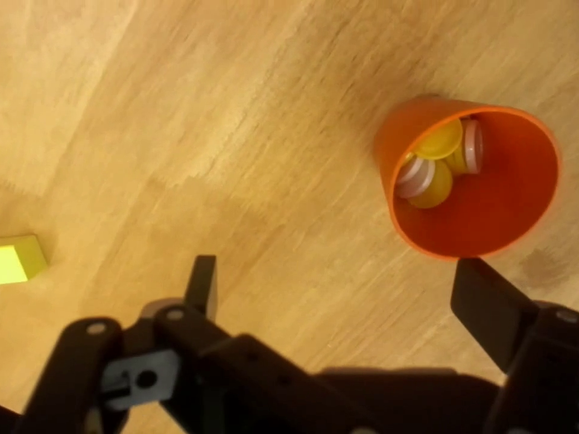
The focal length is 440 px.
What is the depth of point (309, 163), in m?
0.291
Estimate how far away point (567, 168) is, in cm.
28.6
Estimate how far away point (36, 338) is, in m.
0.368
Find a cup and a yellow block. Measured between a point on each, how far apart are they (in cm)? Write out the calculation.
Cup: at (501, 198), depth ~ 23.3 cm
Yellow block: at (6, 262), depth ~ 30.3 cm
Gap in the image plane ~ 30.1 cm
Depth gap = 30.3 - 23.3 = 7.0 cm
Straight-line distance = sqrt(gap in the image plane**2 + depth gap**2) = sqrt(30.1**2 + 7.0**2) = 30.9 cm
